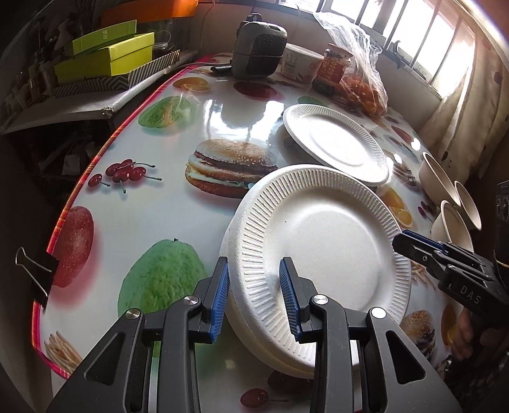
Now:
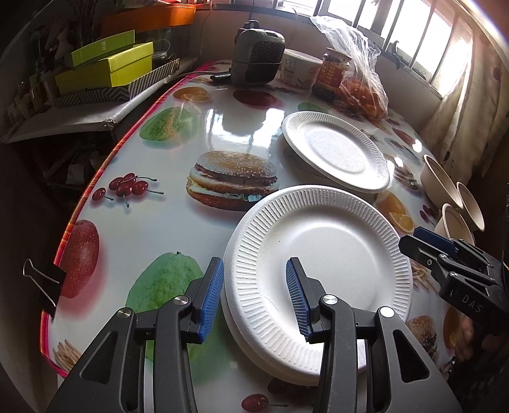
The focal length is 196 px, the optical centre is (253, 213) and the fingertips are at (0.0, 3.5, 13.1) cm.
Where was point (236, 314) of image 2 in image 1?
[242, 304]
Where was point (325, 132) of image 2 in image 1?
[325, 125]
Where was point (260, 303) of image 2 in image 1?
[267, 291]
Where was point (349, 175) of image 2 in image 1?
[349, 167]
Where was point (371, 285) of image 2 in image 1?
[374, 274]
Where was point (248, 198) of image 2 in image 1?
[248, 185]
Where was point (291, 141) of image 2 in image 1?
[291, 131]
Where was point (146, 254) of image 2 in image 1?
[142, 241]
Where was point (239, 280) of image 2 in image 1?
[245, 264]
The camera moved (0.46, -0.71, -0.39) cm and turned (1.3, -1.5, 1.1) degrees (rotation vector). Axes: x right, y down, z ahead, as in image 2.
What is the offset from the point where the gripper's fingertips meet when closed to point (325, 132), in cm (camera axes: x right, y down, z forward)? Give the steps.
Match in image 1: (325, 125)
Lens distortion: too large to triangulate
Depth by eye ~ 27.5 cm
Right of the camera ~ 11.3 cm
Down from the camera ~ -12.7 cm
Offset = (right, down, depth) - fingertips = (11.3, -12.7, 27.5) - (0.0, 3.5, 13.1) = (11.3, -16.2, 14.4) cm
Would the fingertips close on that exact spot? no
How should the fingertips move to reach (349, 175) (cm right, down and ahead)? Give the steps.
Match in image 1: (349, 167)
Lens distortion: too large to triangulate
Depth by eye ~ 22.9 cm
Right of the camera ~ 12.4 cm
Down from the camera ~ -4.9 cm
Offset = (right, down, depth) - fingertips = (12.4, -4.9, 22.9) - (0.0, 3.5, 13.1) = (12.4, -8.4, 9.8) cm
Would the fingertips close on that exact spot? no
